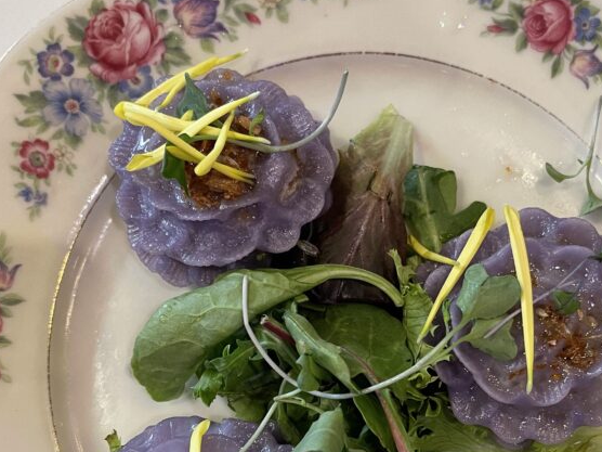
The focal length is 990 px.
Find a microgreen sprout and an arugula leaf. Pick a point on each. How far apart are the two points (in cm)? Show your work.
Microgreen sprout: pixel (587, 168), depth ≈ 28.3 cm
Arugula leaf: pixel (223, 320), depth ≈ 26.5 cm
Gap across the image ≈ 11.0 cm
Depth gap = 28.3 - 26.5 = 1.8 cm
Straight-line distance = √(gap across the image² + depth gap²) = √(11.0² + 1.8²) = 11.1 cm
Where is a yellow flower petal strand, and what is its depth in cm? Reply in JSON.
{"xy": [524, 287], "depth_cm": 25.0}
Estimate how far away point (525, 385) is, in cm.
26.2
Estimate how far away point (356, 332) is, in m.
0.275
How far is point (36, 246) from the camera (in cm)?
28.3
